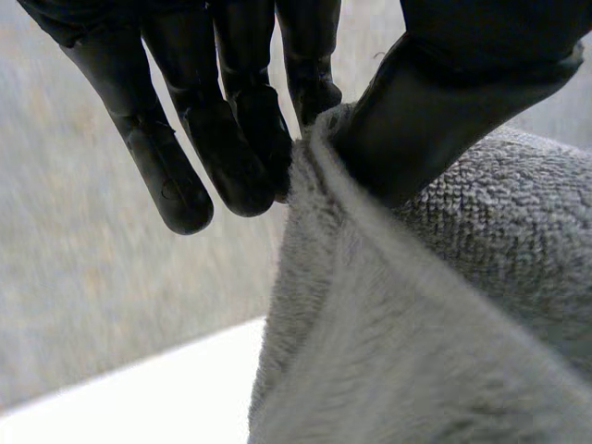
**Pixel (0,126) vs pixel (327,102), which is nearer the lens? Reply in plain English.**
The nearer to the camera, of pixel (0,126) and pixel (327,102), is pixel (327,102).

**In this picture, how far from the camera is pixel (198,99)? Round it. Reply in plain English.**
Pixel (198,99) has a depth from the camera of 13 cm.

**Please report the distance between the lens and pixel (46,203). Round it. Reply in plain English.**
From where the picture was taken, pixel (46,203) is about 55 cm away.

**Looking at this photo, what's the depth of pixel (85,239)? Round it. Reply in plain English.**
Measured from the camera, pixel (85,239) is 57 cm away.

**Check if pixel (240,329) is closer to camera than pixel (42,420). True or false?**
false

**what's the real distance pixel (240,329) to pixel (198,99)
Round it. Reply in plain English.**
A straight line from pixel (240,329) to pixel (198,99) would be 58 cm long.

